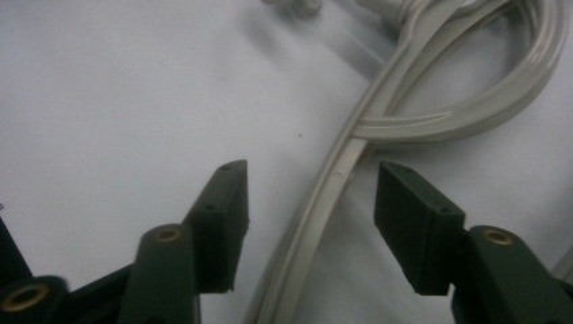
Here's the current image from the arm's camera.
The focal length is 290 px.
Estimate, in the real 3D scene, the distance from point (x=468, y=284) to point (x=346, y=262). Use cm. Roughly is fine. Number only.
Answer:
6
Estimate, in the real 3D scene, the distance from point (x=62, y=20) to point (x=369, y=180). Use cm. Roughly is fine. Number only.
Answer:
20
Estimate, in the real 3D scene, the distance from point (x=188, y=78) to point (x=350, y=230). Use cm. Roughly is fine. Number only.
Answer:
11
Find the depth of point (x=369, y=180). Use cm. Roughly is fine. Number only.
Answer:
13
